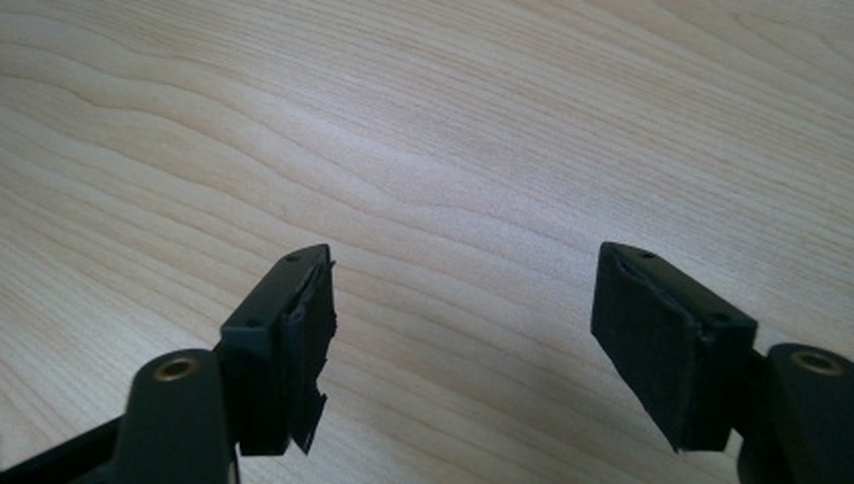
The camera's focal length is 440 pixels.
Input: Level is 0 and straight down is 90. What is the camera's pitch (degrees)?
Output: 70
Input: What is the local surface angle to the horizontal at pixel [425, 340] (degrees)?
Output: 0
